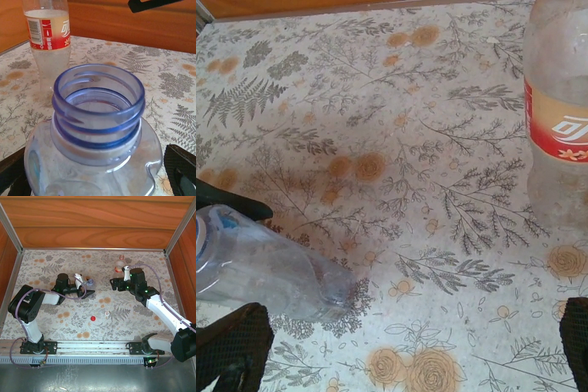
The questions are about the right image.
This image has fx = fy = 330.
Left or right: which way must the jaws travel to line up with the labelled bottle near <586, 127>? right
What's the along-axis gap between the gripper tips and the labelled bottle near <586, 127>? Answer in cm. 7.8 cm
